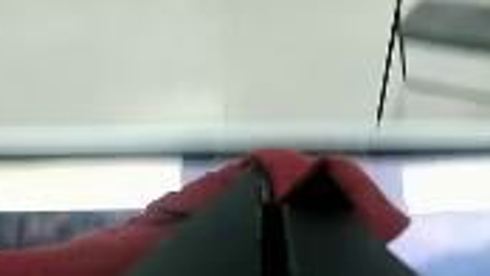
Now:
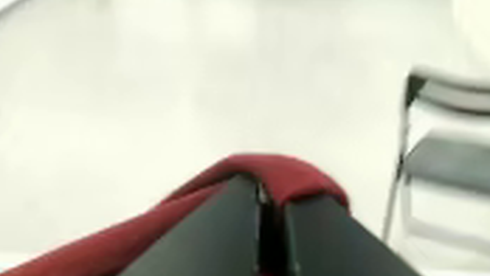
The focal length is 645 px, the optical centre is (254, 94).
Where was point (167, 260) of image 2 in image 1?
on the gripper
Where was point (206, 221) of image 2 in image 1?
on the gripper
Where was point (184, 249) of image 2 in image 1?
on the gripper
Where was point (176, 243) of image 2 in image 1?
on the gripper
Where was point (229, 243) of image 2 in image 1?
on the gripper
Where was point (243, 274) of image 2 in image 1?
on the gripper
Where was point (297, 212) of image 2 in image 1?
on the gripper
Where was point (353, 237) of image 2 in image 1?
on the gripper
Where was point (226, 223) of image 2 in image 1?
on the gripper
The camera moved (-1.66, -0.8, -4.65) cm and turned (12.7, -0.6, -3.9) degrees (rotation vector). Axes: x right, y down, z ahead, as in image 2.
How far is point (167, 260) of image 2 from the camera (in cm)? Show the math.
In image 1: it moves with the camera, so can't triangulate
Estimated depth ≈ 10.7 cm
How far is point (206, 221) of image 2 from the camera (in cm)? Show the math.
In image 1: it moves with the camera, so can't triangulate
Estimated depth ≈ 12.5 cm
